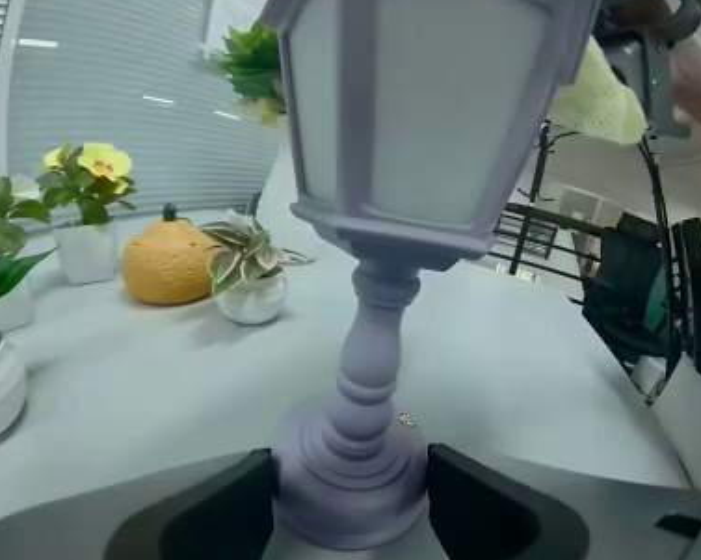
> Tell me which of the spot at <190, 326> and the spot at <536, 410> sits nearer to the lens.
The spot at <536, 410>.
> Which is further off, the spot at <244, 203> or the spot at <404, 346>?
The spot at <244, 203>.
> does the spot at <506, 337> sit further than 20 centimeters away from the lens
Yes.
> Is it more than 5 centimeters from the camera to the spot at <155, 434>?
Yes.
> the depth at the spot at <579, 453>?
Around 12.3 centimeters.
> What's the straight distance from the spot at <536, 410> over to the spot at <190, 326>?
Around 27.0 centimeters.
